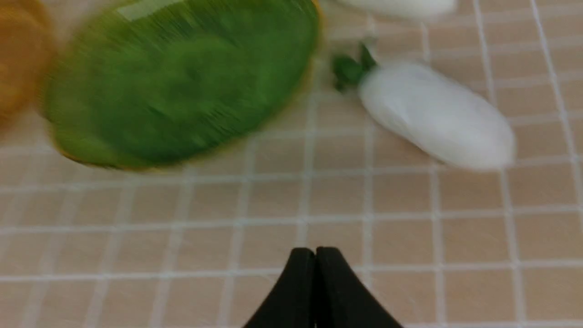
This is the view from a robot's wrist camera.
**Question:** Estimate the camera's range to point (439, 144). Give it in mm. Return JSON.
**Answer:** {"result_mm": 287}

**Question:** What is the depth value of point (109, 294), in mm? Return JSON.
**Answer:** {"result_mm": 307}

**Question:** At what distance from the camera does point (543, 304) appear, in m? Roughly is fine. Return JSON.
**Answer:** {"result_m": 0.27}

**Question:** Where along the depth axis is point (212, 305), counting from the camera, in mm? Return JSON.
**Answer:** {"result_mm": 294}

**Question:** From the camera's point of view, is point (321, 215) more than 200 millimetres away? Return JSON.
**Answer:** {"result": true}

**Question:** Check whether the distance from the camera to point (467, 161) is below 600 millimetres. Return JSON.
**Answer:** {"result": true}

